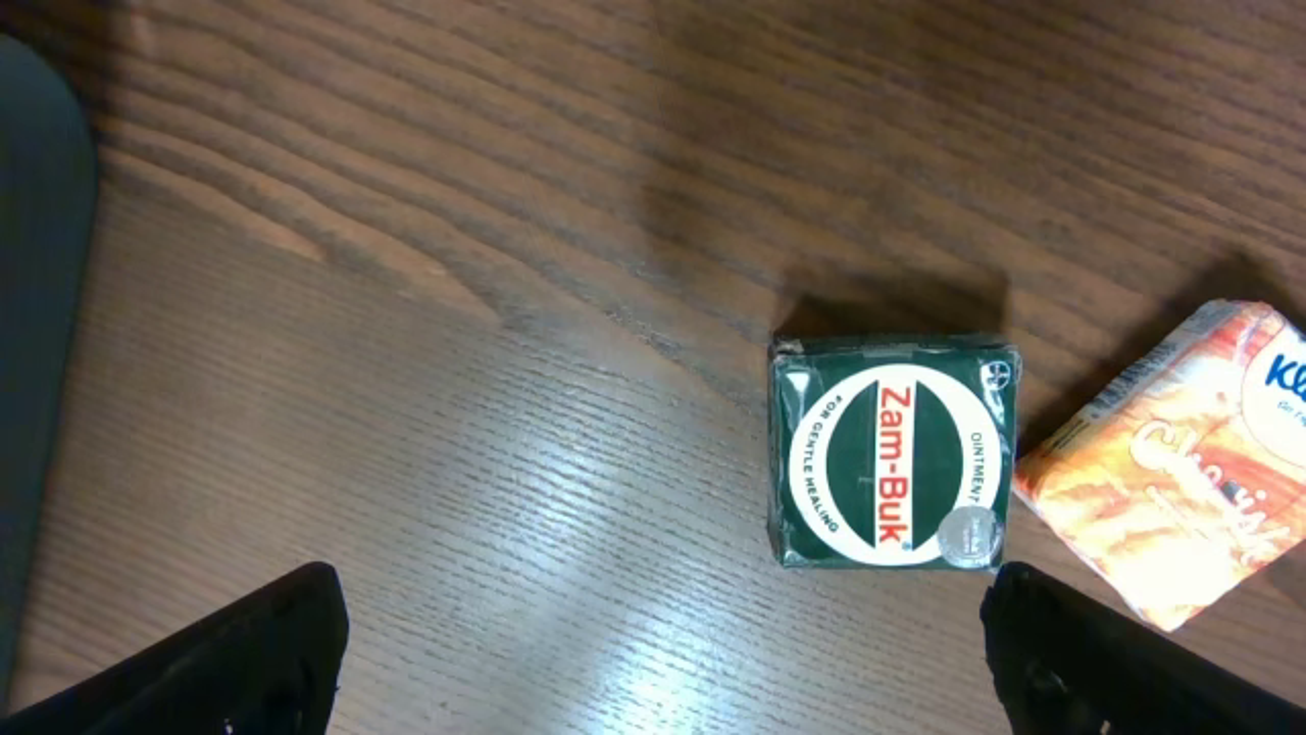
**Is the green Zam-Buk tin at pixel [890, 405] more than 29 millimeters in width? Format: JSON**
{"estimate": true}

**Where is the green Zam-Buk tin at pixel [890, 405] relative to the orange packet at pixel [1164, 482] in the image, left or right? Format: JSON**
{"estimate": "left"}

